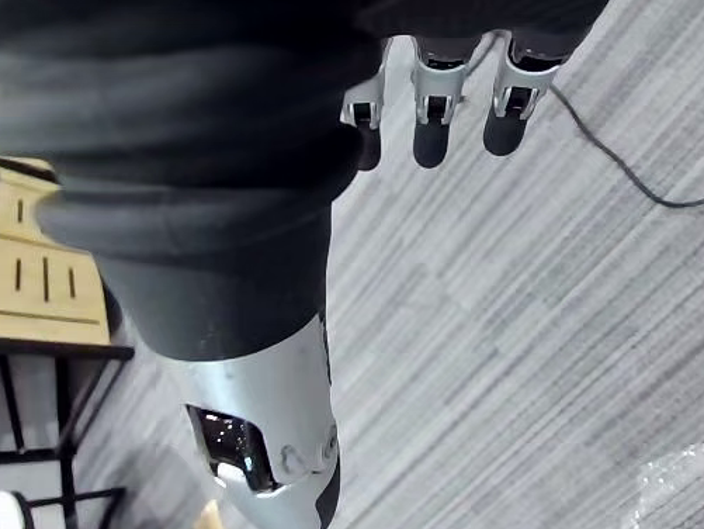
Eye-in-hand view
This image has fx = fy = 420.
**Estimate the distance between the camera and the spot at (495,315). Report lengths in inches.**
Approx. 28.0 in

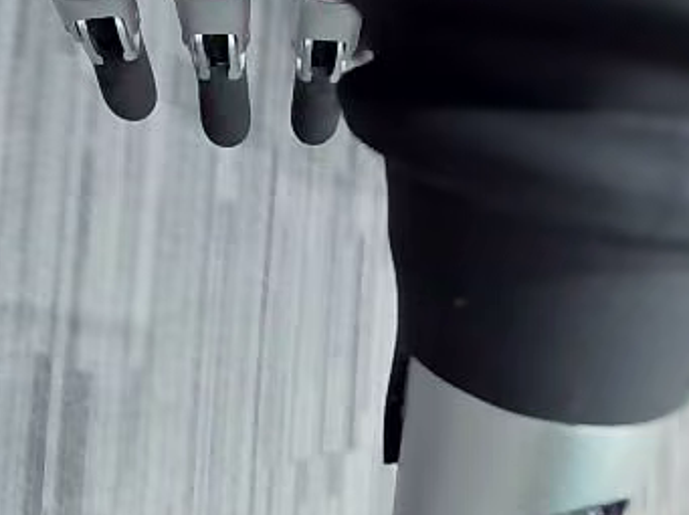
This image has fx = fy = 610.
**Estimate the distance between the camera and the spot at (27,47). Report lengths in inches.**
Approx. 20.9 in

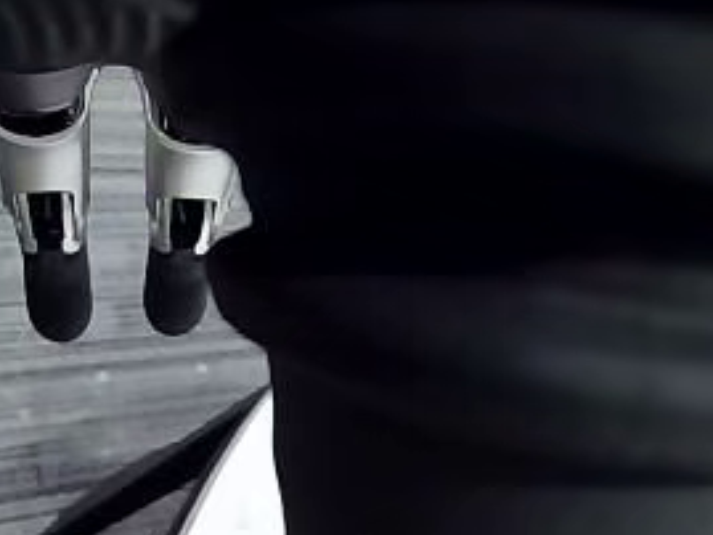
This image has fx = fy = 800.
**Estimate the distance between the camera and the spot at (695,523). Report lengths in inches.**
Approx. 2.3 in

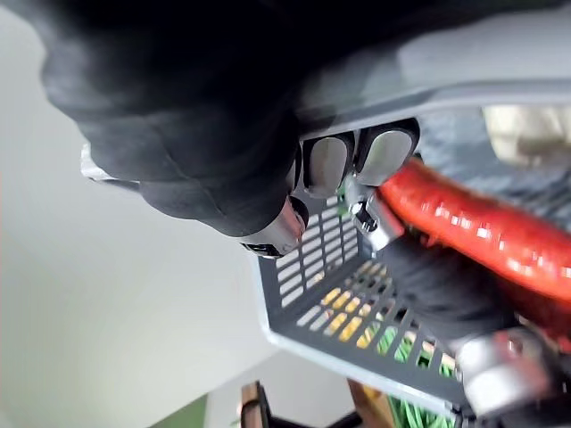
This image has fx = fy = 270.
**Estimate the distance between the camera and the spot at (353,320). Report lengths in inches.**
Approx. 13.6 in

